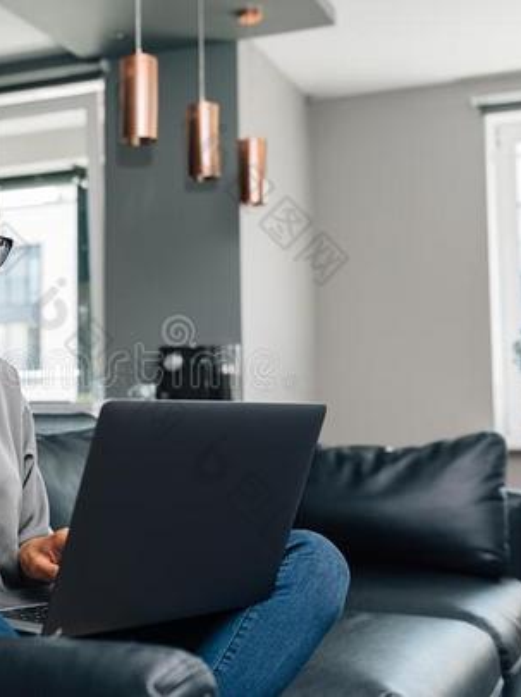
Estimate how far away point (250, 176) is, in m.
3.967
